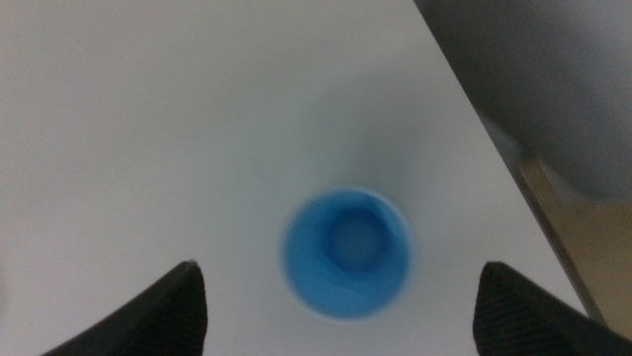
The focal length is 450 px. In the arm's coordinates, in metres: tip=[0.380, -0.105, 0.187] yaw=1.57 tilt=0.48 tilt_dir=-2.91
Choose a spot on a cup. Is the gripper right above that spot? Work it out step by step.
Cup: pixel (348, 252)
Going straight down, the gripper lands at: (358, 260)
Offset right in the image: about -0.006 m
Offset up in the image: about 0.005 m
Image right, in the arm's axes = (cos(yaw), sin(yaw)) = (cos(1.57), sin(1.57)) = (0.001, 1.000)
Image up, in the arm's axes = (-sin(yaw), cos(yaw)) = (-1.000, 0.001)
Move = offset right * image right + offset up * image up = -0.006 * (0.001, 1.000) + 0.005 * (-1.000, 0.001) = (-0.005, -0.006) m
New position = tip + move = (0.380, -0.105) + (-0.005, -0.006) = (0.375, -0.111) m
Length of the move = sqrt((-0.005)^2 + (-0.006)^2) = 0.008 m
Lined up (within 0.02 m)? 0.008 < 0.02, so yes
